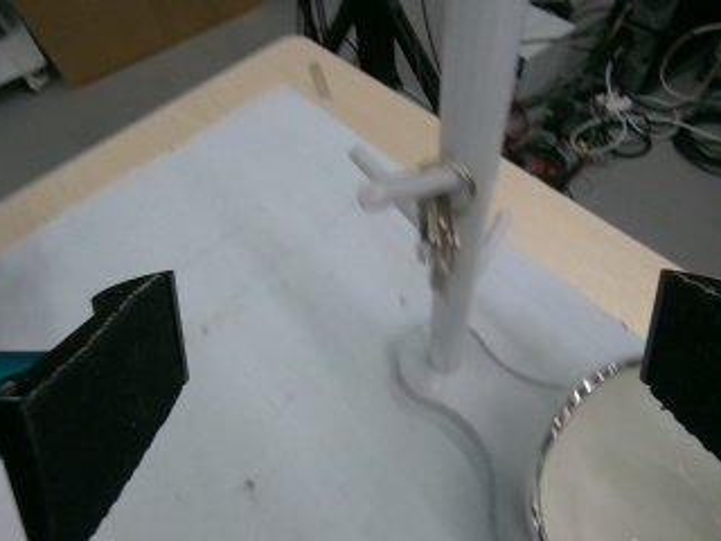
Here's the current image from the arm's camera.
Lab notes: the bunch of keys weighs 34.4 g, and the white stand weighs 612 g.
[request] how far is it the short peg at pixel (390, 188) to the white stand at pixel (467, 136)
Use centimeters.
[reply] 3.2
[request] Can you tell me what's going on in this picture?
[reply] Two gripper fingers frame a table where a white stand with pegs holds a bunch of keys, next to a round dish with a shiny rim, with tangled cables on the floor behind.
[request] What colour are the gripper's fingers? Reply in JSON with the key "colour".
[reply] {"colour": "black"}
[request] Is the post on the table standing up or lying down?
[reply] It is standing upright.
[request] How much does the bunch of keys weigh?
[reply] 34.4 g
